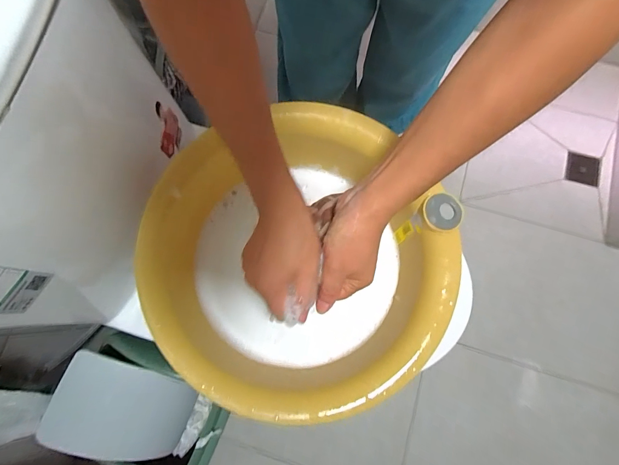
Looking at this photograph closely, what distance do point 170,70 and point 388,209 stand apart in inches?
20.29

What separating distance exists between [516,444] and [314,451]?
535 millimetres

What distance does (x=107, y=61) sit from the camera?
1.263 feet

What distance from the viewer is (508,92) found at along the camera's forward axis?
8.98 inches

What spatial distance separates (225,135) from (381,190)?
0.464ft

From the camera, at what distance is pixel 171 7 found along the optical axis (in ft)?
0.775

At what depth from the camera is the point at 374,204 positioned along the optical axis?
0.930 ft

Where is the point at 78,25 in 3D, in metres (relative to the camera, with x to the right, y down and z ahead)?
(-0.235, -0.210, 0.337)

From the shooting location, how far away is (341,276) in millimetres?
309

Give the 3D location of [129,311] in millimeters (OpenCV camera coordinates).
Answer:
(-292, 128, 539)

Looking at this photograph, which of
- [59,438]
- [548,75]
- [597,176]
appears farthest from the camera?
[597,176]

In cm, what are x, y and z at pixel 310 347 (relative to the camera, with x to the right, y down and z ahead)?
(0.1, 15.3, 44.3)

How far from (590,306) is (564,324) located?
8.6cm

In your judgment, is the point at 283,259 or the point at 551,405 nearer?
the point at 283,259

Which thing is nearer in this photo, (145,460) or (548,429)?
(145,460)

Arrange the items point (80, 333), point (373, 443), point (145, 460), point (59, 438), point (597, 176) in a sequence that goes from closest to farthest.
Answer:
point (59, 438) < point (145, 460) < point (80, 333) < point (373, 443) < point (597, 176)

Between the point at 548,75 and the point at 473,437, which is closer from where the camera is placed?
the point at 548,75

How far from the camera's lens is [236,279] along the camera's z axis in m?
0.461

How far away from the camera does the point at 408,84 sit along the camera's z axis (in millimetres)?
575

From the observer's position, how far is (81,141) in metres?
0.381

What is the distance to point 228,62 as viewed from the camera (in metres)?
0.271

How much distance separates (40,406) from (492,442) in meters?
1.027

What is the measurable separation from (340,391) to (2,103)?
39.9 centimetres
